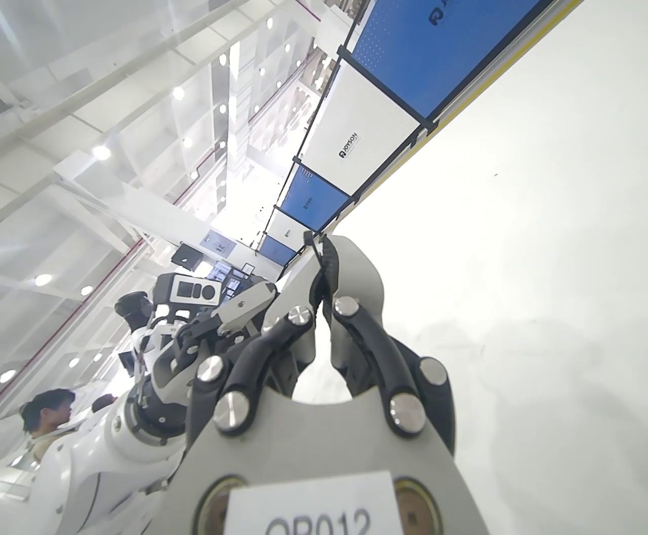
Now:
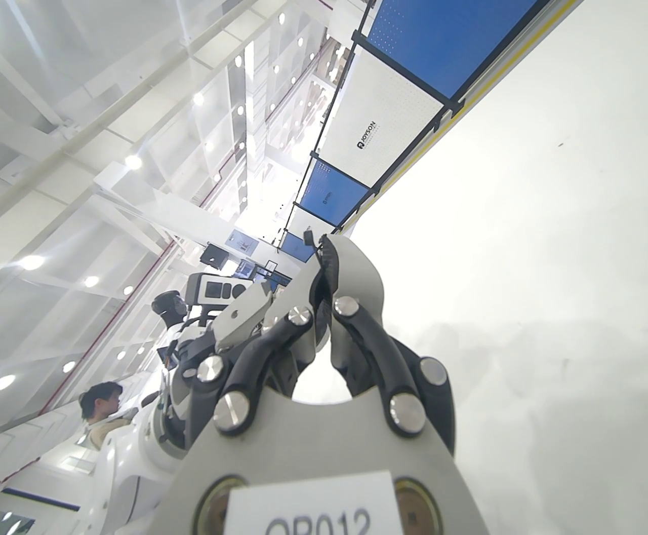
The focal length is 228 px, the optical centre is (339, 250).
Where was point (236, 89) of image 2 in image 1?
[219, 87]
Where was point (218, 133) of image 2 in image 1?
[198, 130]
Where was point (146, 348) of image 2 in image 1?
[103, 355]
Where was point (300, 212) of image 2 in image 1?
[281, 215]
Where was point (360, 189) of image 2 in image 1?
[341, 197]
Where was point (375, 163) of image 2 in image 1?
[355, 172]
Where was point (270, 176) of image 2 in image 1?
[251, 177]
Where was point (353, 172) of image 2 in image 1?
[334, 179]
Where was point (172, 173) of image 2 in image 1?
[144, 167]
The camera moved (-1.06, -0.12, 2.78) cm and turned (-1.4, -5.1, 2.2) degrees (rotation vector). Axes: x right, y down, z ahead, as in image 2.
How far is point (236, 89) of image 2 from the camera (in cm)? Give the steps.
Same point in image 1: (219, 87)
Lens distortion: small
Corrected for the turn = (219, 87) rotated by (1.4, 5.1, -2.2) degrees = (236, 90)
Parallax in y = 90 - 89 = 1 px, too small to triangulate
Depth ≈ 437.4 cm
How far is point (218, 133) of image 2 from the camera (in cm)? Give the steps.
Same point in image 1: (198, 130)
Lens distortion: small
Corrected for the turn = (198, 130) rotated by (1.4, 5.1, -2.2) degrees = (219, 134)
Parallax in x = 219 - 218 = 1 px, too small to triangulate
Depth ≈ 456.1 cm
